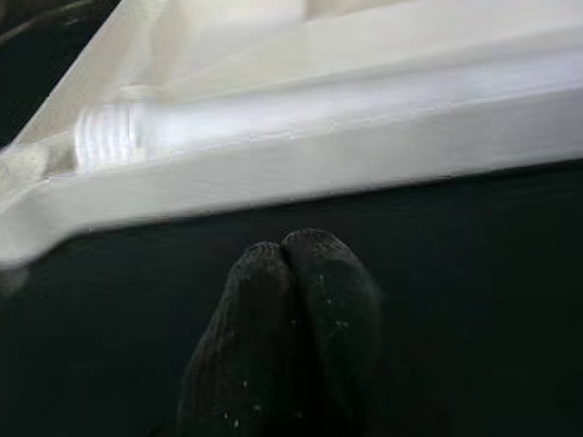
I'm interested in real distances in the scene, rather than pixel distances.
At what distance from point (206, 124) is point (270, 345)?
0.441 ft

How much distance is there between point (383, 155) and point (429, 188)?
26 millimetres

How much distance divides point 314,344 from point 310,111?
0.13 metres

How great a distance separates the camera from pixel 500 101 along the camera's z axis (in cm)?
17.6

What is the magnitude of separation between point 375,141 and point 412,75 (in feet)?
0.10

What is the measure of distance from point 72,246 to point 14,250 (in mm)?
22

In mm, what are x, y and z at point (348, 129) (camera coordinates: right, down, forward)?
(20, -31, 181)

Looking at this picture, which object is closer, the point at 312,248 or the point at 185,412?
the point at 185,412

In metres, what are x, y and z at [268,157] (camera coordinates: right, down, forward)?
(-0.009, -0.022, 0.187)

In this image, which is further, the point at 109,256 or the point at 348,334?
the point at 109,256

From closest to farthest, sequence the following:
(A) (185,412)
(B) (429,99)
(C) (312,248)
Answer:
(A) (185,412) → (C) (312,248) → (B) (429,99)

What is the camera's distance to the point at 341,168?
189mm

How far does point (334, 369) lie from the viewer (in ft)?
0.22

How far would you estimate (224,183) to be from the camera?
194mm

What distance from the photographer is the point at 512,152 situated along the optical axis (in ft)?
0.60

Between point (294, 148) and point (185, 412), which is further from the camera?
point (294, 148)

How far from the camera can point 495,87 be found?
183mm

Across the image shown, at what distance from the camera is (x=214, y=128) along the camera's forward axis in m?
0.19

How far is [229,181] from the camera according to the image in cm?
19.3

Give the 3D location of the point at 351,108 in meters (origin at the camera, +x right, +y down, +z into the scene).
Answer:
(0.021, -0.039, 0.183)

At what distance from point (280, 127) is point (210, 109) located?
0.03 metres

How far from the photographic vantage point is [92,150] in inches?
7.59

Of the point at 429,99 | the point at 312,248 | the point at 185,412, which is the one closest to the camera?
the point at 185,412
